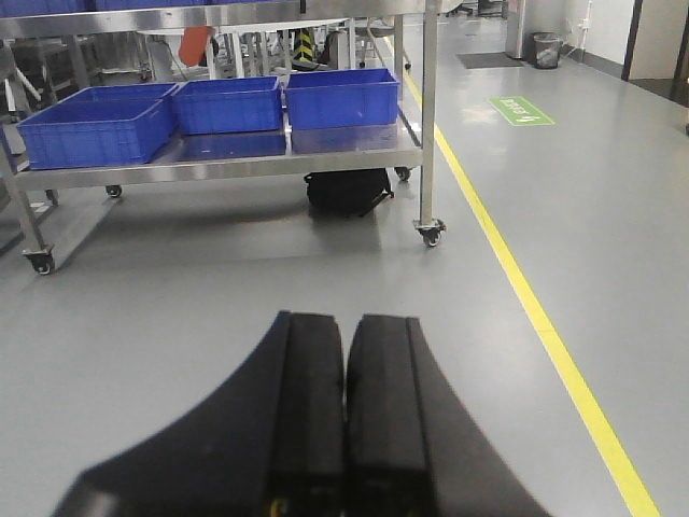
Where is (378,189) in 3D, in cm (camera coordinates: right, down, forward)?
(18.4, -19.4, 222.3)

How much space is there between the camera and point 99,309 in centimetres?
173.4

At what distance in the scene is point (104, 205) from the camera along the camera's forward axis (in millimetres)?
2489

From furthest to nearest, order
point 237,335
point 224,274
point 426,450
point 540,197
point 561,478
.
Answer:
point 540,197 → point 224,274 → point 237,335 → point 561,478 → point 426,450

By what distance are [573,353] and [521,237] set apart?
0.66 m

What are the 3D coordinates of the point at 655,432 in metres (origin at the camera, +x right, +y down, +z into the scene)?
(0.712, 0.438, 1.192)

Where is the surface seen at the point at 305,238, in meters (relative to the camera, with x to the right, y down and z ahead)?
(-0.114, 0.012, 2.090)

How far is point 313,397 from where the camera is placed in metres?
0.09

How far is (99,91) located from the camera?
2.29 meters

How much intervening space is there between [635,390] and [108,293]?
1.60m

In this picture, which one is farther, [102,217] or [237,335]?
[102,217]

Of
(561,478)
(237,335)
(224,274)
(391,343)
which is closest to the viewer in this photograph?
(391,343)

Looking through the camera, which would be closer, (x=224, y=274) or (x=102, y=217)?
(x=224, y=274)

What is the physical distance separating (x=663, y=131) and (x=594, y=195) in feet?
3.61

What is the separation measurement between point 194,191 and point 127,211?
0.33 metres

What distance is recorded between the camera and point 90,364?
1497mm

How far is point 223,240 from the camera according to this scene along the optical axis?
210.9cm

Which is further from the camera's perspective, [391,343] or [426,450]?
[391,343]

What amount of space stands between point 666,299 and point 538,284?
0.36m

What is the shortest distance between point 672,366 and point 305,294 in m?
1.04

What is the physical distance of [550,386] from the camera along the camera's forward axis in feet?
4.36

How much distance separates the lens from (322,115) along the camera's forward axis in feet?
6.90

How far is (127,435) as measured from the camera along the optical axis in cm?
126.3
